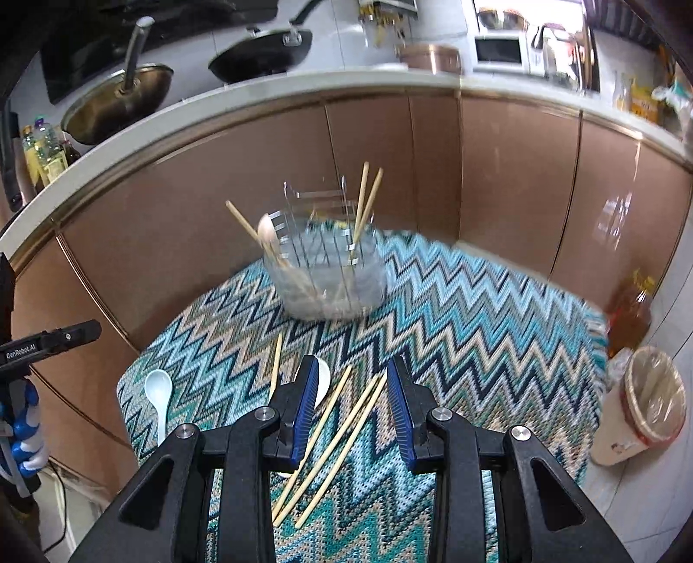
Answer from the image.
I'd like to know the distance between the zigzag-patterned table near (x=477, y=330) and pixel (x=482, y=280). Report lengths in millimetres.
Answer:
It's about 103 millimetres.
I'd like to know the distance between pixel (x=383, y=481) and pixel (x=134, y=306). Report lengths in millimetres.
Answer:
It's about 485 millimetres.
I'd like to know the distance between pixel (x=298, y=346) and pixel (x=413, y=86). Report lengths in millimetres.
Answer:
It's about 740 millimetres.
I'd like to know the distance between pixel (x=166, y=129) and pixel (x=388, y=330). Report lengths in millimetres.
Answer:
It's about 458 millimetres.
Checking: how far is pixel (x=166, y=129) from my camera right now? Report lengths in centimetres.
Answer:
Maybe 28.2 centimetres.
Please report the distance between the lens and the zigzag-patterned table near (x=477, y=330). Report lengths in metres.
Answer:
I'd say 0.308 metres.
